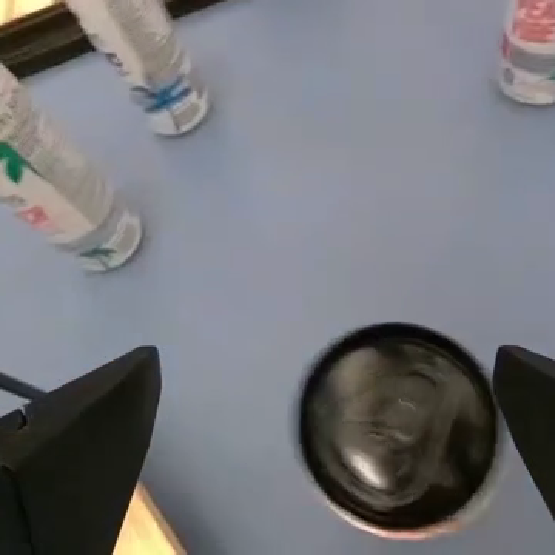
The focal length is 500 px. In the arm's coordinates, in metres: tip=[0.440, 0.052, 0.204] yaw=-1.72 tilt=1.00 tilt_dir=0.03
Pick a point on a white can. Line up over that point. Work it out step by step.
White can: at (125, 23)
Going straight down, the gripper lands at: (357, 431)
Gap right in the picture ~ -0.126 m
Gap up in the picture ~ 0.280 m
Picture right, in the arm's axes = (cos(yaw), sin(yaw)) = (cos(-1.72), sin(-1.72)) = (-0.149, -0.989)
Picture up, in the arm's axes = (-sin(yaw), cos(yaw)) = (0.989, -0.149)
Move = gap right * picture right + gap up * picture up = -0.126 * (-0.149, -0.989) + 0.280 * (0.989, -0.149) = (0.296, 0.083) m
New position = tip + move = (0.440, 0.052) + (0.296, 0.083) = (0.736, 0.135) m
Length of the move = sqrt(0.296**2 + 0.083**2) = 0.307 m
Lined up already (within 0.02 m)? 0.307 >= 0.02, so no
